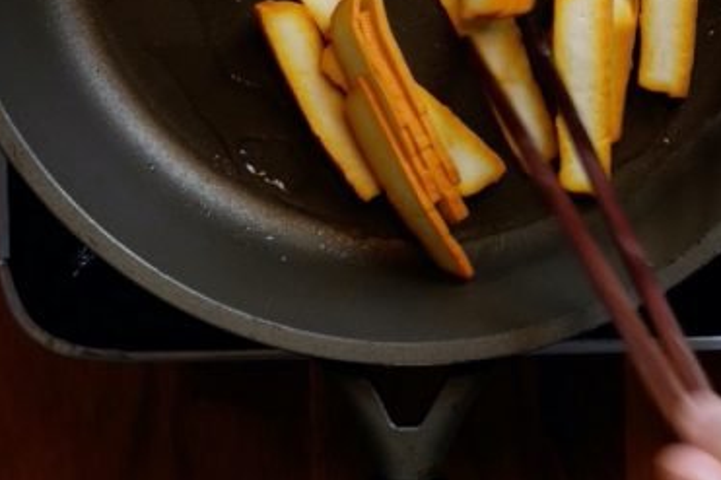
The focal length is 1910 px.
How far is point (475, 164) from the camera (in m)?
0.571
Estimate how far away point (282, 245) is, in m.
0.583
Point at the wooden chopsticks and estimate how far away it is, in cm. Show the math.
Location: (640, 339)
Endpoints: (467, 39), (683, 403)
Size in pixels = sqrt((683 - 467)^2 + (403 - 39)^2) = 423 px
Physical size ≈ 11.2 cm
Depth = focal length * physical size / size in pixels = 1910 * 11.2 / 423 = 50.6 cm
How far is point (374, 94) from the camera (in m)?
0.554
